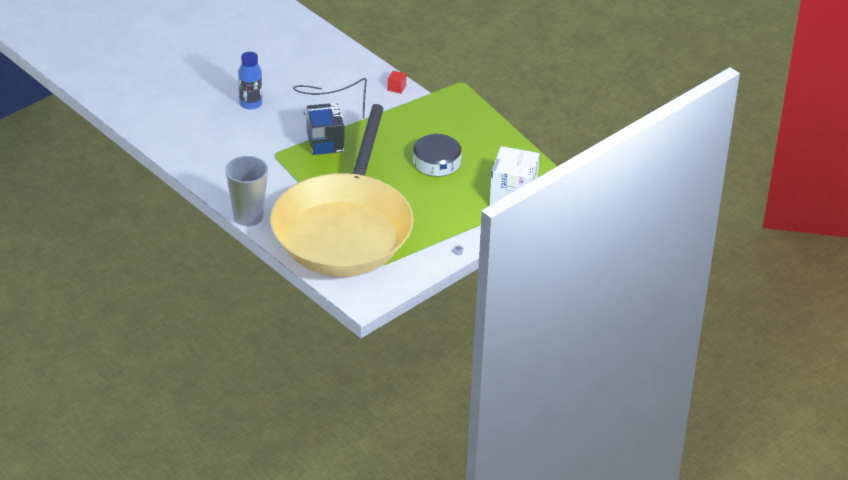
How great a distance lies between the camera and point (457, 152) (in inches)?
152.08

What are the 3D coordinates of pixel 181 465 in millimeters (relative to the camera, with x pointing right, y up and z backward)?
(-482, -448, -4391)

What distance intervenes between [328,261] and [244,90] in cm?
45.2

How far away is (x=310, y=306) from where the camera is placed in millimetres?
4752

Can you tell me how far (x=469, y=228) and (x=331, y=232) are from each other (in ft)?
0.773

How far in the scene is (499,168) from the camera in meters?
3.757

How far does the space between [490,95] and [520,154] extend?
5.125 feet

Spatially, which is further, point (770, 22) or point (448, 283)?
point (770, 22)

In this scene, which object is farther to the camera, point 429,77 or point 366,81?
point 429,77

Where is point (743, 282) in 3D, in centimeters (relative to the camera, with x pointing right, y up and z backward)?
(70.2, -9.3, -484.9)

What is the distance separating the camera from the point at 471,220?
3779mm

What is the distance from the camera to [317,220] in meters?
3.762

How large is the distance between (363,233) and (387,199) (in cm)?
7.8

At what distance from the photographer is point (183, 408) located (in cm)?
451.0

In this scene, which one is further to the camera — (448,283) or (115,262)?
(115,262)

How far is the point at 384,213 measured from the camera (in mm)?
3778

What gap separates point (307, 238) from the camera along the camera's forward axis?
146.70 inches
